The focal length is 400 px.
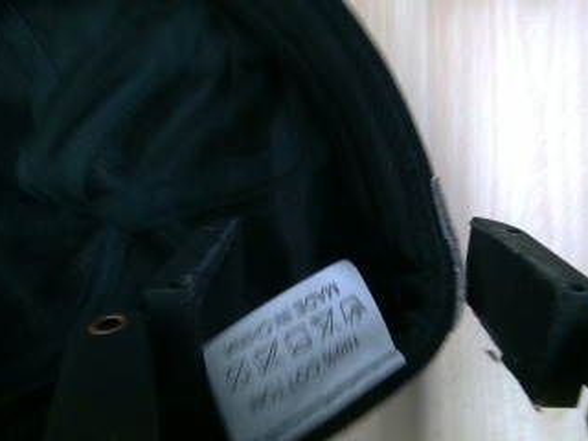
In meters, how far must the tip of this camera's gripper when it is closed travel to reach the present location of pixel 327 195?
0.031

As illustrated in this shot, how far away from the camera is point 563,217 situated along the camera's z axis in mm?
130

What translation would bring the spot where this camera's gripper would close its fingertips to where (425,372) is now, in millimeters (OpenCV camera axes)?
(28, 46, 22)

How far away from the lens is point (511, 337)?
7.8 centimetres

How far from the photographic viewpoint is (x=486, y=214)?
13.6cm

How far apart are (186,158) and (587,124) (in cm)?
14.6

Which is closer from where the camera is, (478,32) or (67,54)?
(478,32)

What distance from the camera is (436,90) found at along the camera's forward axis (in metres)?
0.146

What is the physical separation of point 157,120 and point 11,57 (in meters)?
0.084

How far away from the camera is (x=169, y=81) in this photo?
6.51 inches

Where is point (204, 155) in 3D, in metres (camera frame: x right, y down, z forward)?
(-0.034, -0.025, 0.155)

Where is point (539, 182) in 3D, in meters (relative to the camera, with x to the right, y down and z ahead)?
(0.086, -0.013, 0.134)

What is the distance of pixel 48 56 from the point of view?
183 millimetres

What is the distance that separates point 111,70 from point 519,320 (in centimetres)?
17.6

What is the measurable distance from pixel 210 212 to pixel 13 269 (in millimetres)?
90

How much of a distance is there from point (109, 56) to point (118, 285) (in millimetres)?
98

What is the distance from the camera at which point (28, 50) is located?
0.186 meters

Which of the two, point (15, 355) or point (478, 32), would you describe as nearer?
point (478, 32)

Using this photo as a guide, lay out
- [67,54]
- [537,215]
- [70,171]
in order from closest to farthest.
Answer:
[537,215] < [70,171] < [67,54]

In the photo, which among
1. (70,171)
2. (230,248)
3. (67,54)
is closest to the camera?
(230,248)

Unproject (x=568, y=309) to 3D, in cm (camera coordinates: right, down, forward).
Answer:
(4.5, 1.5, 6.2)

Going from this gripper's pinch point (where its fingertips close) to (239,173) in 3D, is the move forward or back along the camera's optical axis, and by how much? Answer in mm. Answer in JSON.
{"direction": "forward", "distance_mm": 38}

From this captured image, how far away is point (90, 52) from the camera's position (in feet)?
0.580

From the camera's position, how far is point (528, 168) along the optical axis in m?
0.135

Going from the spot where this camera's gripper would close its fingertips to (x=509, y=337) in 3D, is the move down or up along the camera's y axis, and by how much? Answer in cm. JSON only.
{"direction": "down", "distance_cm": 1.7}

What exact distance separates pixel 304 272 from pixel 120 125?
9.7 centimetres

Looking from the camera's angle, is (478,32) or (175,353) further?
(478,32)
